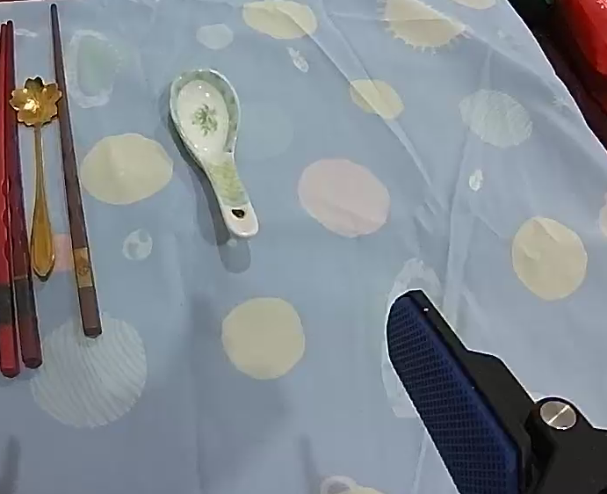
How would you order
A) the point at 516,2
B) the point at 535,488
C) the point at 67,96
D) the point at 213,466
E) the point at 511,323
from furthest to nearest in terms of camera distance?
the point at 516,2
the point at 67,96
the point at 511,323
the point at 213,466
the point at 535,488

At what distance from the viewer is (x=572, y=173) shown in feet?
0.987

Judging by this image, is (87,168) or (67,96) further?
(67,96)

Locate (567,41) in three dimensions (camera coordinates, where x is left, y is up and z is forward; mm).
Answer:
(-530, 356, 913)

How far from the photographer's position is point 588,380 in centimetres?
23.6

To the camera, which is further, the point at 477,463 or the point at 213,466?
the point at 213,466

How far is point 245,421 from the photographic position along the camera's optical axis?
0.203 m

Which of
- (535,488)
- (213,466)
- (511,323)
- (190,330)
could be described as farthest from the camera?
(511,323)

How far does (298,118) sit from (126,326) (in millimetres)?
149

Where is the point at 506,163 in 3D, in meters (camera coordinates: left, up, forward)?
(-0.121, 0.043, 0.302)

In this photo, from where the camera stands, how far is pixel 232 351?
8.56 inches

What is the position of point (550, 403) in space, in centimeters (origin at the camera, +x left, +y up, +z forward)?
(-4.2, -2.7, 8.3)

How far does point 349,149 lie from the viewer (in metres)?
0.288

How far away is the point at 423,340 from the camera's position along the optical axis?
4.19 inches

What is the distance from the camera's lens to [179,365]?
21.0 cm

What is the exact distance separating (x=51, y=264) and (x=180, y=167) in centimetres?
8.1

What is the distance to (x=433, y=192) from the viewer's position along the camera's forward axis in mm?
282

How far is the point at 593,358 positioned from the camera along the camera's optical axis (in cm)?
24.2

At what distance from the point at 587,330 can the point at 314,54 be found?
9.08 inches

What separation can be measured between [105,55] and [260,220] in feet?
0.484

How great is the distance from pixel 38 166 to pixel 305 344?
15.6 cm

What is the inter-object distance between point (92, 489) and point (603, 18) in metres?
1.013

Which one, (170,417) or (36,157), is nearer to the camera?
(170,417)
